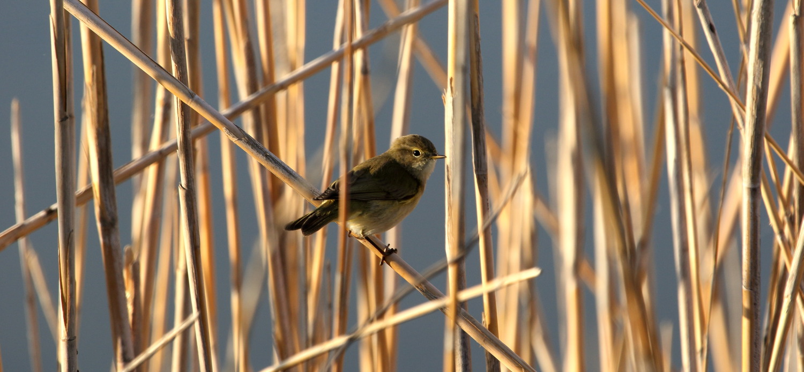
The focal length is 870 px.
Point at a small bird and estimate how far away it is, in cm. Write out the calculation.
Location: (378, 190)
Endpoints: (305, 235), (436, 152)
Size in pixels = √((436 − 305)² + (235 − 152)²) = 155 px
Actual size ≈ 11.1 cm
Distance = focal length × actual size ÷ size in pixels = 870 × 11.1 ÷ 155 = 62.3 cm
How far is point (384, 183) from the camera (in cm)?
62.4
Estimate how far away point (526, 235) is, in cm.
60.5
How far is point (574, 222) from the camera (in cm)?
55.9
